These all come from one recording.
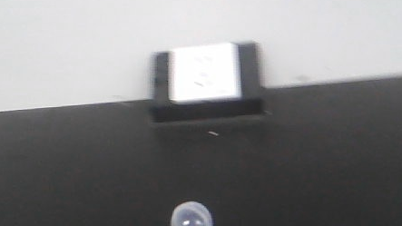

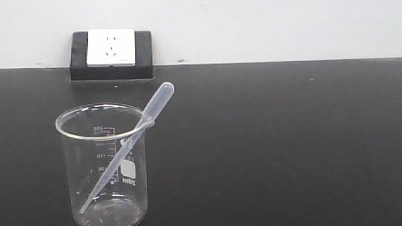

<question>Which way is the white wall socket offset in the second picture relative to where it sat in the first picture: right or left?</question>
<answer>Left.</answer>
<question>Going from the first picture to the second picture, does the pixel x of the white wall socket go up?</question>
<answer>No.</answer>
